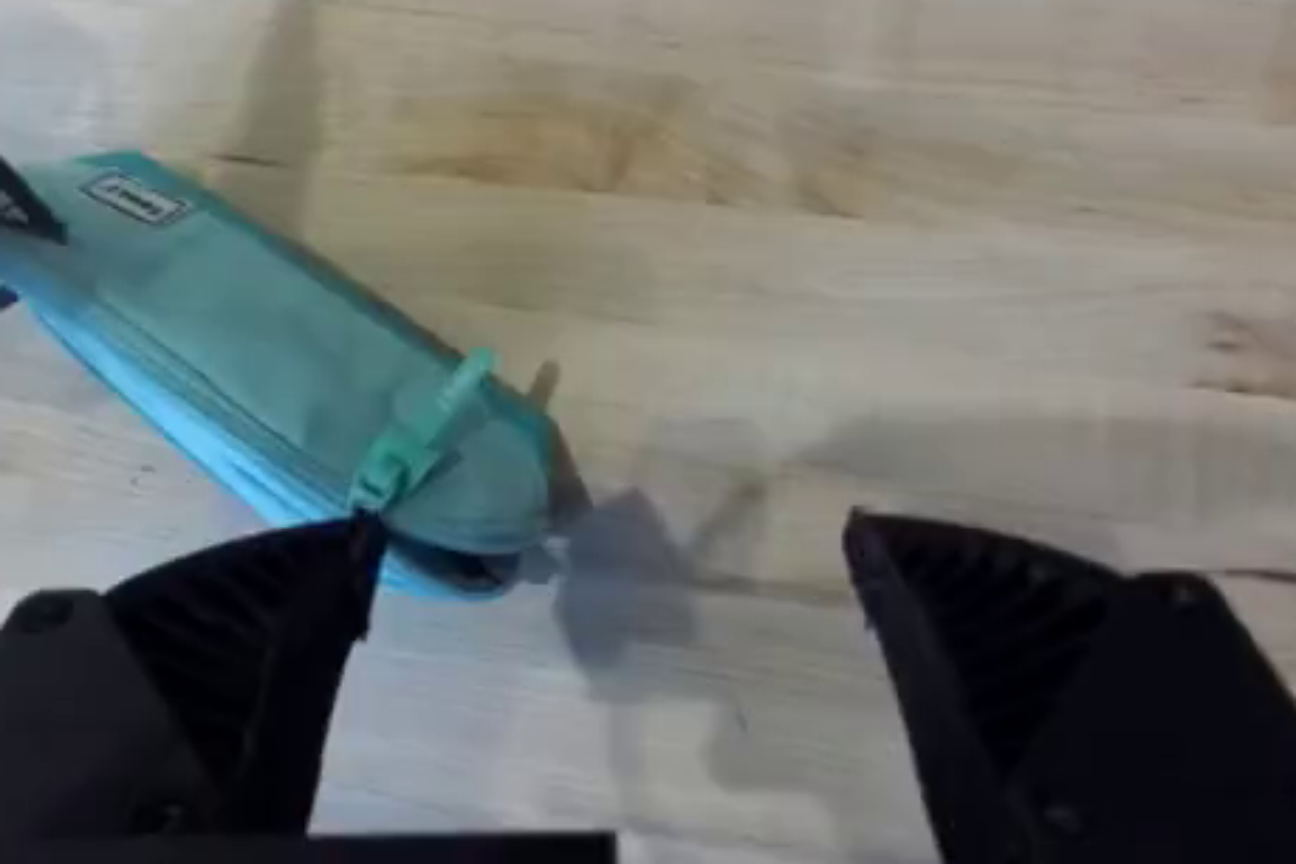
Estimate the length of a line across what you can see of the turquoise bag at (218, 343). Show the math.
Physical size ~ 18.3 cm
Edges: (36, 238), (544, 532)
Size in pixels = sqrt((544 - 36)**2 + (532 - 238)**2) = 587 px
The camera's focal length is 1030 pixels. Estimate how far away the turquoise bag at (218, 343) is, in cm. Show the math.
Depth = focal length * physical size / size in pixels = 1030 * 18.3 / 587 = 32.1 cm
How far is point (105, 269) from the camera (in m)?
0.318
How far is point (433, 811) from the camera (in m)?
0.382
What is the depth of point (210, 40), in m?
0.411
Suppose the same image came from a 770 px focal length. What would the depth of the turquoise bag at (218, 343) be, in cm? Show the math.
Depth = focal length * physical size / size in pixels = 770 * 18.3 / 587 = 24.0 cm
